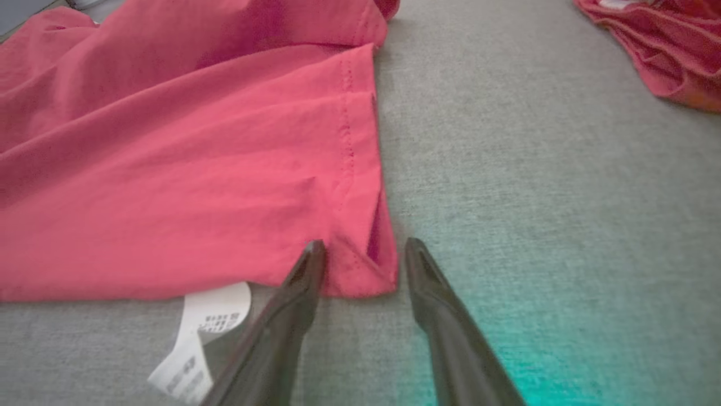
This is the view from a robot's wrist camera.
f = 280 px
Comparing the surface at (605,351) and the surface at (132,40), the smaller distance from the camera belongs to the surface at (605,351).
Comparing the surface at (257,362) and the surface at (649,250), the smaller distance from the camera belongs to the surface at (257,362).
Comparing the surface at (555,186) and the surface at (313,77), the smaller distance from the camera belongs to the surface at (555,186).
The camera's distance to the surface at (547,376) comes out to 7.6 cm.
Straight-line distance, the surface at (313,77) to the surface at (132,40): 10.6 cm.
